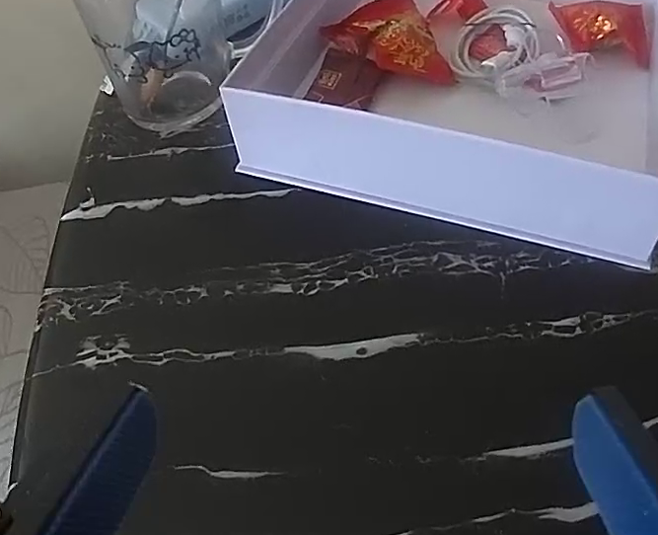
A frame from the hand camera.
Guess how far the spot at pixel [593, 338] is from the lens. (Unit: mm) About 249 millimetres.
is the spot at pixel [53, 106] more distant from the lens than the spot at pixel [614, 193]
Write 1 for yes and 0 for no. 1
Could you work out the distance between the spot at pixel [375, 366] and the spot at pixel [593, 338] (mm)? About 97 millimetres.
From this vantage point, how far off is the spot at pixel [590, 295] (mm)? About 261 millimetres.
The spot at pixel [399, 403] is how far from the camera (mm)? About 245 millimetres.
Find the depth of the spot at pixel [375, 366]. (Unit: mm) About 255 millimetres.
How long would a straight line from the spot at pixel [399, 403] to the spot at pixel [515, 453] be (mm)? About 52 millimetres.
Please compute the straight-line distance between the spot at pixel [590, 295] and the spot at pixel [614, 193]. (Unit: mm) About 51 millimetres.
